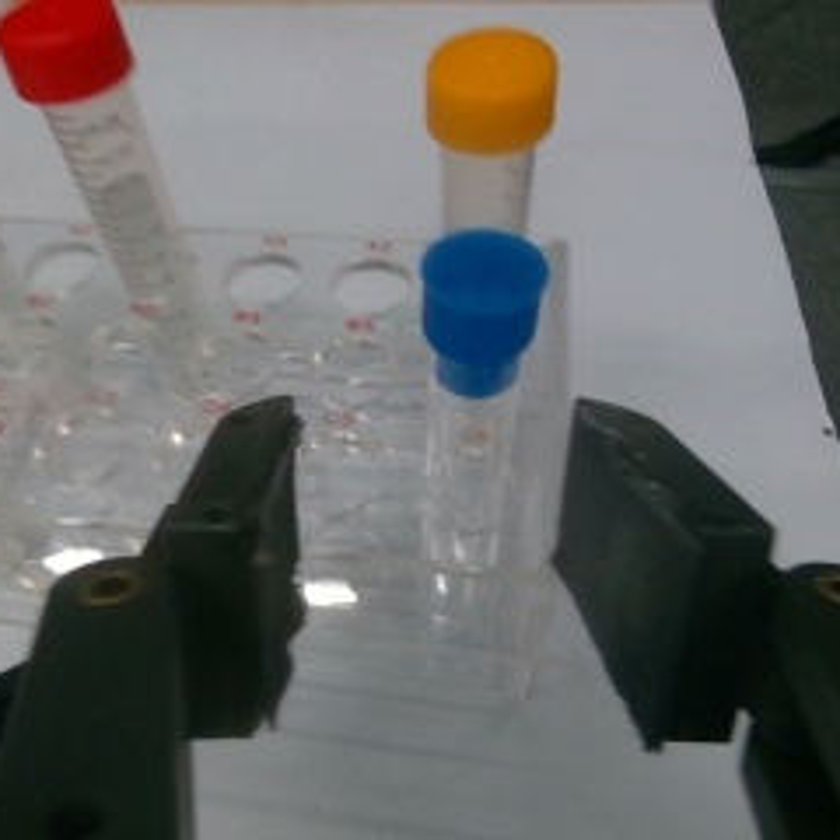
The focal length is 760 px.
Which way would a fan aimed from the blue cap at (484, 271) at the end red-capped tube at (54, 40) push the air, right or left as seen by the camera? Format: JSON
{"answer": "left"}
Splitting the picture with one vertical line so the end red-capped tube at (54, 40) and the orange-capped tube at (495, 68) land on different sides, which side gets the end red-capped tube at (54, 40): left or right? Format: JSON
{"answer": "left"}
